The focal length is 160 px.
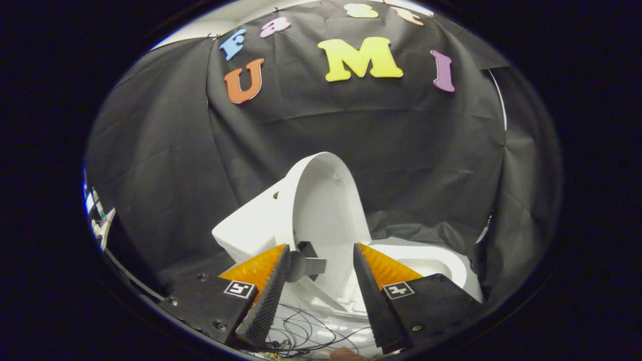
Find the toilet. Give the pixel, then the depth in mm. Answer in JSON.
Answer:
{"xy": [246, 228], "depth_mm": 217}

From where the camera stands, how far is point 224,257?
1.013 metres

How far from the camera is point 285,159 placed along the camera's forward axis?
96.1 centimetres

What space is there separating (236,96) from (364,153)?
2.973ft

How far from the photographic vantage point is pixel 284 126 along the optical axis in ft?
2.805

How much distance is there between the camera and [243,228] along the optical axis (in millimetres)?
217

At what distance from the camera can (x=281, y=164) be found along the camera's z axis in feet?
3.184

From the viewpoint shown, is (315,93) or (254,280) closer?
(254,280)

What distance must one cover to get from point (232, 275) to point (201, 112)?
1.225 meters

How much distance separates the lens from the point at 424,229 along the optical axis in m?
1.001

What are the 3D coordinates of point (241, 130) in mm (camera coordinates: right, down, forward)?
(-527, -379, 862)

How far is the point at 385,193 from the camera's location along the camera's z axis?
0.993m

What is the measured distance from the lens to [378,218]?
1.127m

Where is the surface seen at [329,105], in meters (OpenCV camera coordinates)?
(0.019, -0.473, 0.764)

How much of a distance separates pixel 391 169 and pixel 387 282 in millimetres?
902

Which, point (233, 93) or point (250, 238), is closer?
point (250, 238)

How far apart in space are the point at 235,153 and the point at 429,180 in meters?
1.302

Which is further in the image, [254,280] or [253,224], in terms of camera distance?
[253,224]
